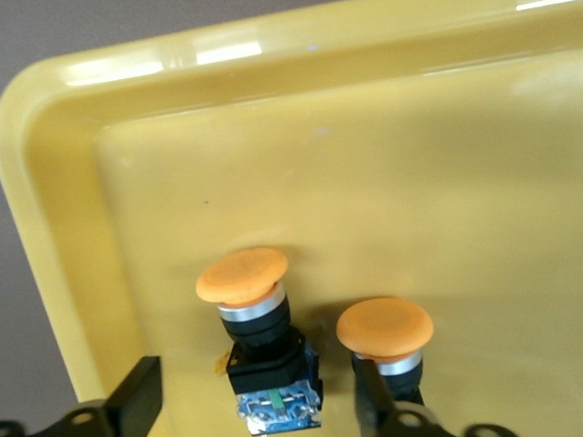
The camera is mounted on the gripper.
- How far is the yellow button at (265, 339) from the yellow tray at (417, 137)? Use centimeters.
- Around 10.3 centimeters.
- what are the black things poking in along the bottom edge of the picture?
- they look like the fingers of the gripper.
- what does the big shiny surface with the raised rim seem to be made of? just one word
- plastic
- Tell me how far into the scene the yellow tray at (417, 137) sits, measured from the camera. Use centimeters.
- Maybe 16.0 centimeters.
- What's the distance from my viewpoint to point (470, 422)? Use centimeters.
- Depth: 19.3 centimeters.
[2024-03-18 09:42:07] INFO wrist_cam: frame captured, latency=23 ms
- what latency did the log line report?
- the log line reported a latency of 23 ms.
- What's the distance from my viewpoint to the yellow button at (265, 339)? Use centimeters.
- Roughly 15.9 centimeters.
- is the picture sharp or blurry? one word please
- blurry
